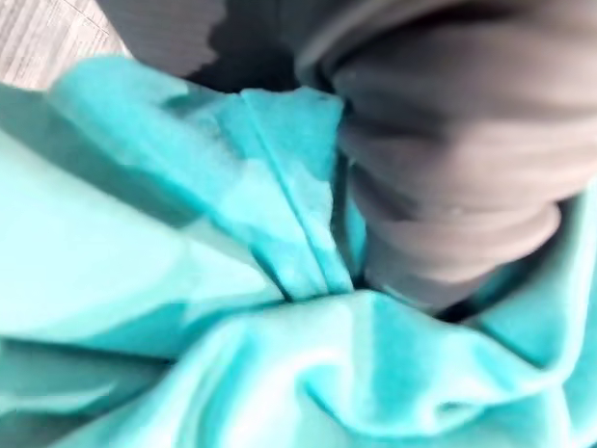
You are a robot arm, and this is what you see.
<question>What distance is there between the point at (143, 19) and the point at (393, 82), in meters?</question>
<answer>0.079 m</answer>
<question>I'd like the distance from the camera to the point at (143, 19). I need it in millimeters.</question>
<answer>88 mm</answer>
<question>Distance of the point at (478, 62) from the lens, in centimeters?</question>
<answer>4.2 cm</answer>
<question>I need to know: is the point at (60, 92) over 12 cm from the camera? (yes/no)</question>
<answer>no</answer>
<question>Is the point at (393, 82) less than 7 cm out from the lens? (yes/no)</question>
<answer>yes</answer>
